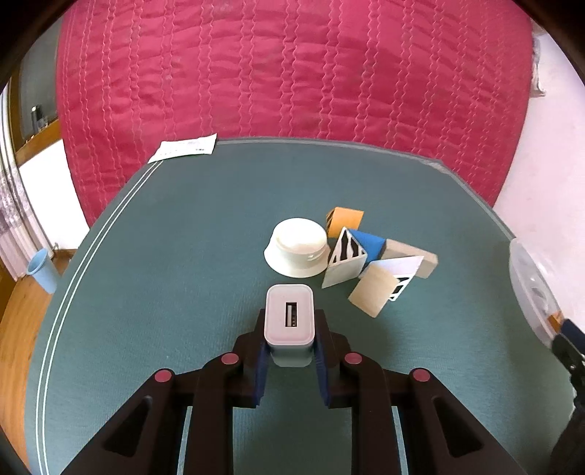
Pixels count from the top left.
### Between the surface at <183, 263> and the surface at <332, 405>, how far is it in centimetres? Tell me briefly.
Somewhere around 19.2 centimetres.

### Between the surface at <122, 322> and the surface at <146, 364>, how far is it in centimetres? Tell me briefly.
Somewhere around 5.0 centimetres.

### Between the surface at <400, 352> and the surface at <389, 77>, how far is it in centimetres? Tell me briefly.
Somewhere around 62.0 centimetres.

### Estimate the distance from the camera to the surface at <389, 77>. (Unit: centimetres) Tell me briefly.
Estimated at 40.6 centimetres.

